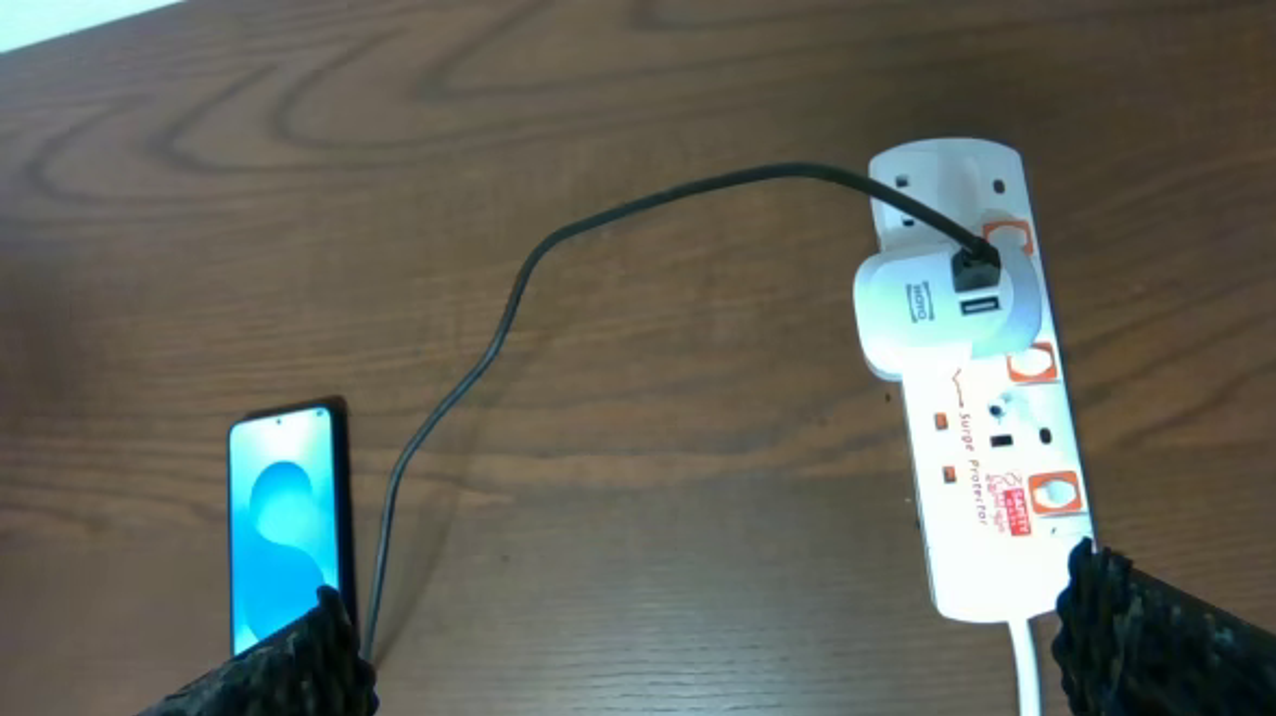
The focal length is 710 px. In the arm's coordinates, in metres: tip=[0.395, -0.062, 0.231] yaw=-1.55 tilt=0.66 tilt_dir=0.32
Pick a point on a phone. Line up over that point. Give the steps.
Phone: at (287, 443)
Spot straight below the gripper: (805, 562)
Offset right in the picture ~ -0.284 m
Offset up in the picture ~ 0.059 m
Picture right, in the arm's axes = (cos(yaw), sin(yaw)) = (cos(-1.55), sin(-1.55)) = (0.021, -1.000)
Picture up, in the arm's axes = (-sin(yaw), cos(yaw)) = (1.000, 0.021)
Move = offset right * picture right + offset up * picture up = -0.284 * (0.021, -1.000) + 0.059 * (1.000, 0.021) = (0.053, 0.285) m
Target = tip + move = (0.395, -0.062) + (0.053, 0.285) = (0.448, 0.223) m
Length of the move = sqrt(0.053**2 + 0.285**2) = 0.290 m
Lined up already (within 0.02 m)? 0.290 >= 0.02, so no
